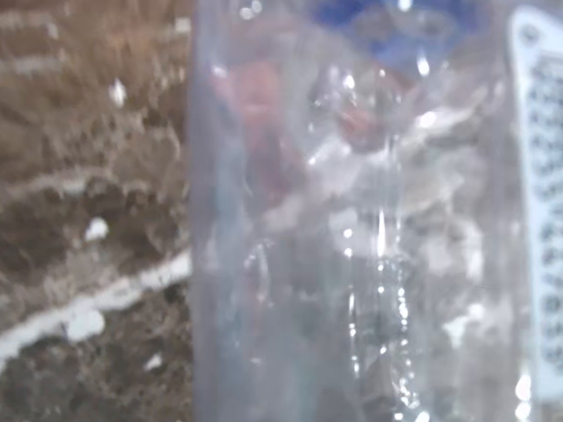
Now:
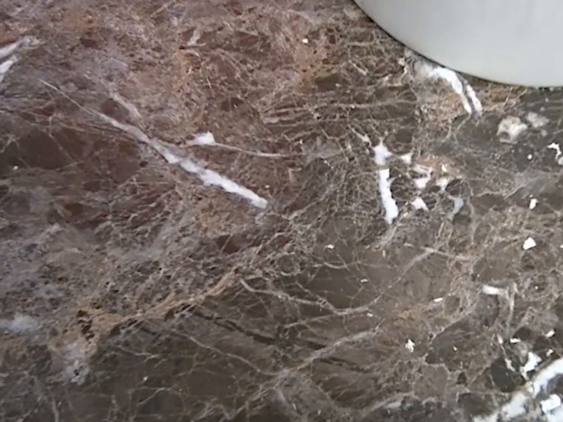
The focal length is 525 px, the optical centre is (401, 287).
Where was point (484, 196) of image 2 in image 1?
out of view
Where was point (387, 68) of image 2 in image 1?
out of view
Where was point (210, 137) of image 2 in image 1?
out of view
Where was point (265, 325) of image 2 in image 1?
out of view
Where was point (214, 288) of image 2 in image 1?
out of view
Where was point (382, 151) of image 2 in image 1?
out of view
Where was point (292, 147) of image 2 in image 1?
out of view
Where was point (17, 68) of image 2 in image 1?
out of view
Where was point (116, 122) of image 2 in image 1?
out of view
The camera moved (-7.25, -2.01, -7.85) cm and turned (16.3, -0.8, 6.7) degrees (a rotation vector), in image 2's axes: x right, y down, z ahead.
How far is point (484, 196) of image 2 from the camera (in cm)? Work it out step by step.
In image 1: out of view, so can't triangulate
Depth by eye ≈ 24.2 cm
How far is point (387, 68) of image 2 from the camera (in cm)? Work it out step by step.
In image 1: out of view, so can't triangulate
Depth by eye ≈ 26.2 cm
